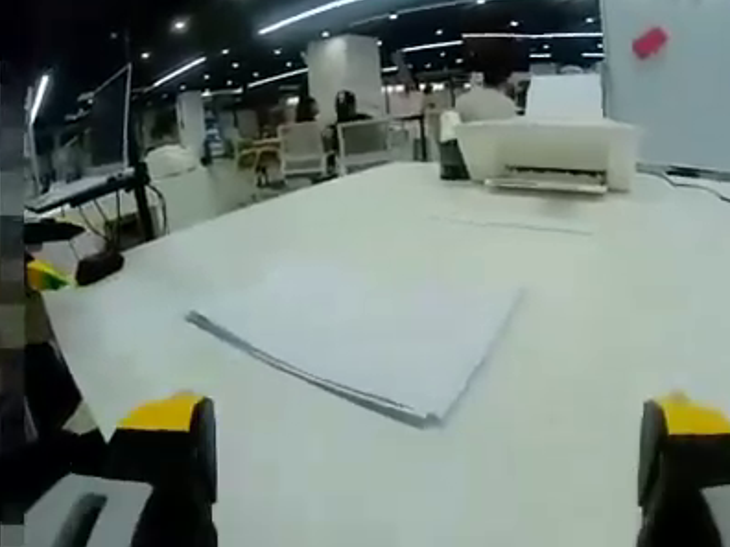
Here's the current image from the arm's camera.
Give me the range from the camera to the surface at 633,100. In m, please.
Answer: 0.802 m.
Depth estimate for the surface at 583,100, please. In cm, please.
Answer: 85.0 cm.
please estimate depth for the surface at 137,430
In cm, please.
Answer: 8.3 cm.
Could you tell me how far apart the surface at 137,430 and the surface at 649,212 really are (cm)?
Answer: 72.2 cm.
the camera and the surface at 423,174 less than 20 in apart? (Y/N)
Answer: N.
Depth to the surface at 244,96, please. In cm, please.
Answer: 519.6 cm.
